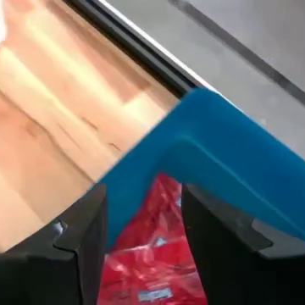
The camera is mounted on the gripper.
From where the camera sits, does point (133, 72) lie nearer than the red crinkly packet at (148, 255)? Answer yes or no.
no
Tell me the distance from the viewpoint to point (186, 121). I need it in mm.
261 mm
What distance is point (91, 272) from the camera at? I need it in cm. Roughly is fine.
7 cm
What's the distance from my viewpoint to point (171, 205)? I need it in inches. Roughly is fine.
9 in
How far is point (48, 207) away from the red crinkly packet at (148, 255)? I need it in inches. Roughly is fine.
4 in
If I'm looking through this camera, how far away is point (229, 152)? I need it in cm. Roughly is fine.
26 cm
